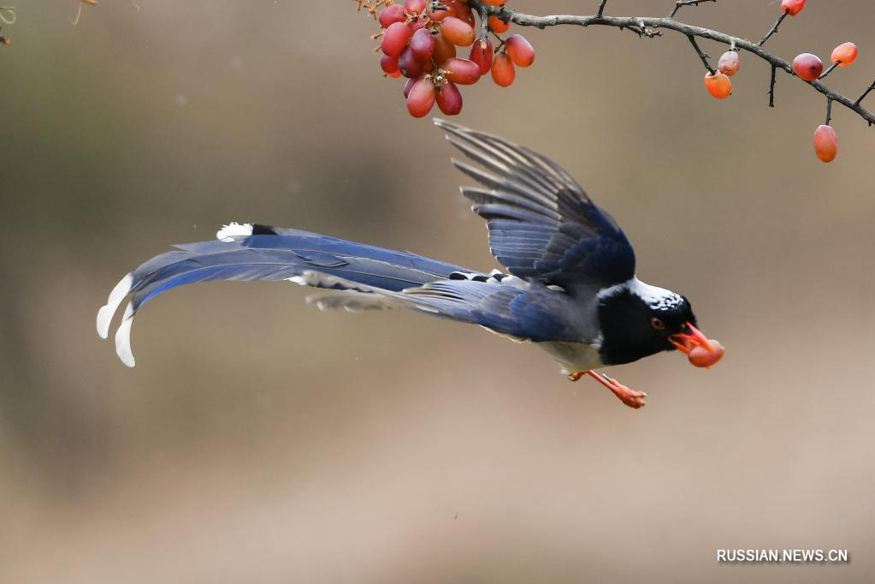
Prompt: Can you measure the bird in flight at (512, 304) to the surface at (422, 41) in metres? Digits only.
Response: 0.28

Prompt: Can you measure the surface at (397, 65) to the surface at (495, 304) in metres? Digits only.
Response: 0.25

Prompt: Okay, the surface at (422, 41) versus the surface at (244, 258): which one's closer to the camera?
Response: surface at (422, 41)

Prompt: At what distance from the camera does the bird in flight appear in metres? Digits only.
Response: 1.35

Prompt: how about the surface at (397, 65), is it farther than 2.7 m from the camera
(yes/no)
Response: no

Prompt: Give me the depth of the surface at (495, 304). Give it in metres. Digits only.
Response: 1.34

